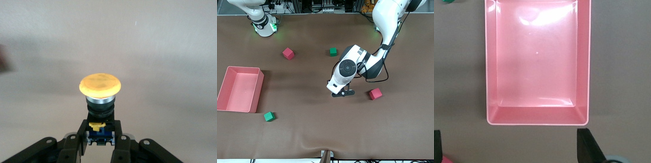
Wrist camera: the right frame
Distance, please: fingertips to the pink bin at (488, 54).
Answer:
My estimate: 406 mm.
